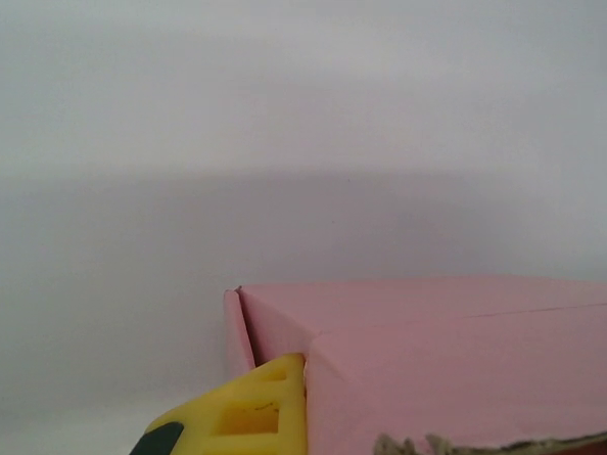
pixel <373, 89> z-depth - 30 cm
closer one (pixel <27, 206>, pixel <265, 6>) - pixel <27, 206>
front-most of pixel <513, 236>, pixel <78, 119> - pixel <78, 119>
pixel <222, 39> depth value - 27 cm
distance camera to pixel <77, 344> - 17 cm
